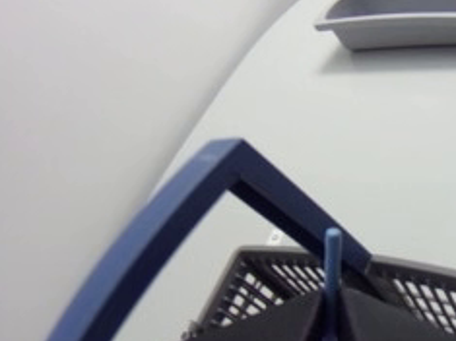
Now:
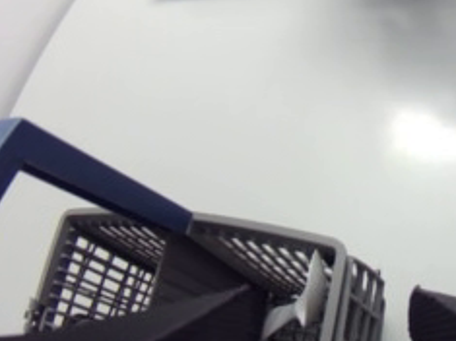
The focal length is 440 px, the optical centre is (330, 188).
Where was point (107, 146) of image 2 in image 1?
hidden
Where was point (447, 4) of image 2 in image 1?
out of view
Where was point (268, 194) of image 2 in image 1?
[427, 257]
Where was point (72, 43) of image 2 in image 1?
[235, 106]
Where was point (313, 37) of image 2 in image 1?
out of view
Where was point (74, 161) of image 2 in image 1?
[280, 186]
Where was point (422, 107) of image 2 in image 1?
out of view
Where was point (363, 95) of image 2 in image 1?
out of view
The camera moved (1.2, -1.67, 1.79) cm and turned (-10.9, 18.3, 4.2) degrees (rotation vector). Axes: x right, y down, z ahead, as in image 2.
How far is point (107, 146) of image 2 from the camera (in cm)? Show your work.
Same point in image 1: hidden, so can't triangulate
Depth ≈ 37.8 cm
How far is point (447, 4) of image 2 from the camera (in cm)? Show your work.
Same point in image 1: out of view, so can't triangulate
Depth ≈ 34.8 cm
